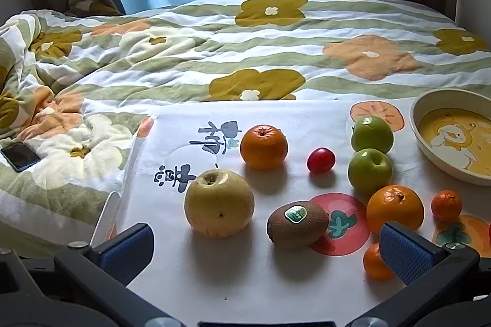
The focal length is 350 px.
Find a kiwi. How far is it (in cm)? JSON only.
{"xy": [296, 224], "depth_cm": 33.3}
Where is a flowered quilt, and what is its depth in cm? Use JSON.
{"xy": [61, 84], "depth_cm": 99.0}
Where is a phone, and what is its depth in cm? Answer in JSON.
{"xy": [19, 154], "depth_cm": 75.8}
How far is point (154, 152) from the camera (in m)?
0.468
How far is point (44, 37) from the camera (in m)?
1.149
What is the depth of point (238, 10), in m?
1.316
